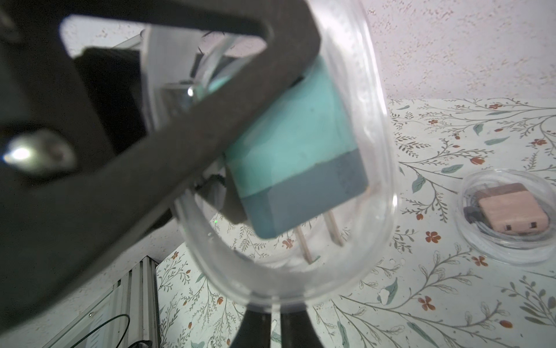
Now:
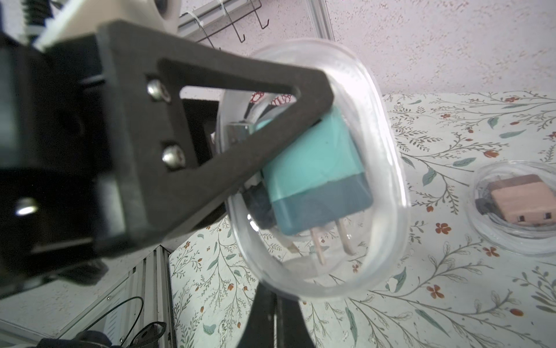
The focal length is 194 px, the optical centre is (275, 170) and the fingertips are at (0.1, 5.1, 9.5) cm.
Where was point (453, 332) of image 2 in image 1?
[445, 346]
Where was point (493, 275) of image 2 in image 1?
[482, 286]
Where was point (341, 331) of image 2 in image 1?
[333, 346]
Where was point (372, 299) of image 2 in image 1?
[364, 312]
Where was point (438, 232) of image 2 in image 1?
[428, 240]
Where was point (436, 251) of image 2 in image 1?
[427, 260]
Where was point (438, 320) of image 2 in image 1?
[430, 334]
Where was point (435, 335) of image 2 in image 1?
out of view
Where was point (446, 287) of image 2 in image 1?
[437, 298]
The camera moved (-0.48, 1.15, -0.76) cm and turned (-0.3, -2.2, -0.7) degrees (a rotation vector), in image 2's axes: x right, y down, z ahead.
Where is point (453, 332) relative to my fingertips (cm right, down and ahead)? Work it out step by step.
In image 1: (445, 346)
Lens distortion: small
With the camera's turn undone = (445, 346) rotated by (0.3, 2.2, 0.7) degrees = (455, 352)
Disparity in y = 352 - 332 = 20 px
Pixels from centre = 352 - 170 = 182 px
Depth = (focal length · move down - pixels from centre · move ahead) / disparity = (194 · 1.15 - 182 · (-0.76)) / 20 = (223.1 - (-138.32)) / 20 = 361.42 / 20 = 18.1 cm
Right of the camera ≈ 16.7 cm
Down from the camera ≈ 14.1 cm
From the fingertips = (right, down, depth) - fingertips = (16.7, 14.1, 18.1) - (0.1, 5.1, 9.5) = (16.6, 9.0, 8.6) cm
Between the fingers? no
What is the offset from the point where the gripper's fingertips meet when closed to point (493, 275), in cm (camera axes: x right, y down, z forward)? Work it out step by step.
In image 1: (482, 286)
Lens distortion: small, but non-square pixels can throw off triangulation
Estimated depth ≈ 20.2 cm
Right of the camera ≈ 22.7 cm
Down from the camera ≈ 10.2 cm
From the fingertips = (right, down, depth) - fingertips = (22.7, 10.2, 20.2) - (0.1, 5.1, 9.5) = (22.6, 5.1, 10.7) cm
Between the fingers? no
